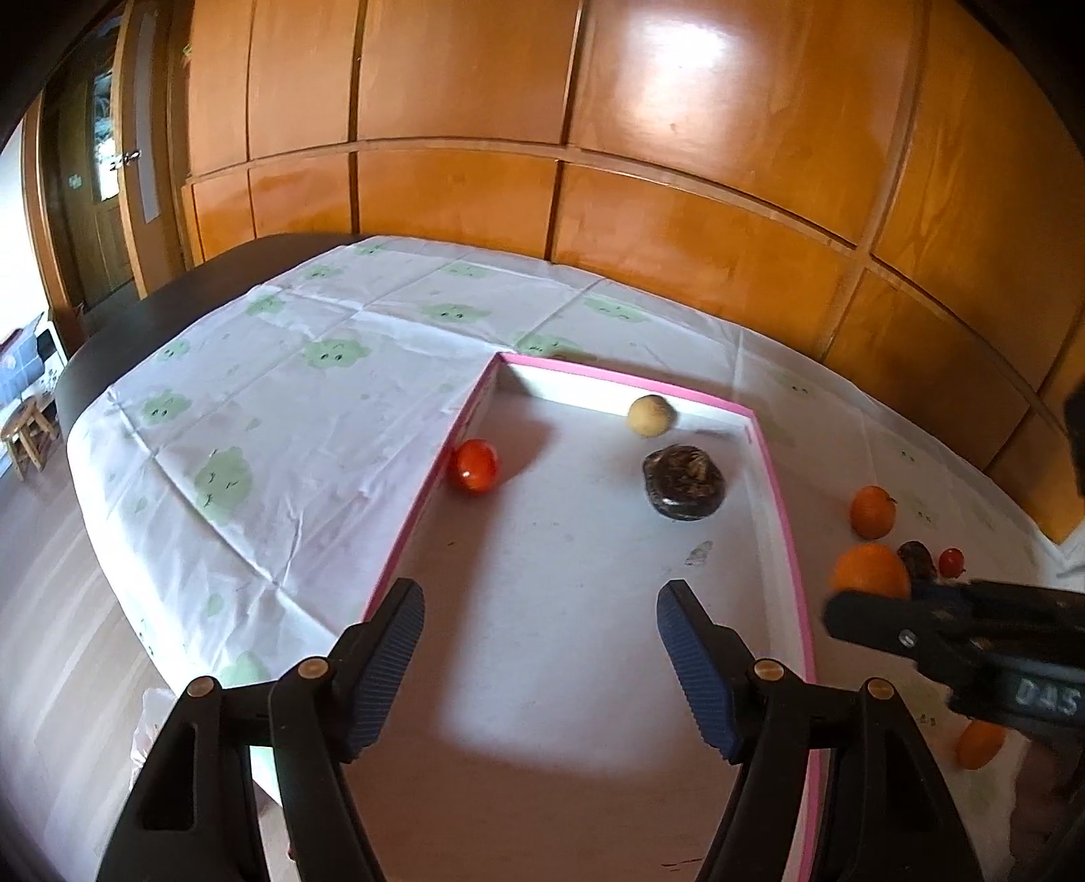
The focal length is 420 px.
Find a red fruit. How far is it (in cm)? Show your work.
Pixel: (476, 457)
Endpoints: (471, 492), (478, 439)
Apparent span = sqrt((478 - 471)**2 + (492 - 439)**2) = 53 px
Actual span ~ 2.8 cm
Depth = focal length * actual span / apparent span = 420 * 2.8 / 53 = 22.2 cm
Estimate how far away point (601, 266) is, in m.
0.495
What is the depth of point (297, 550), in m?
0.185
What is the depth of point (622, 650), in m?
0.172
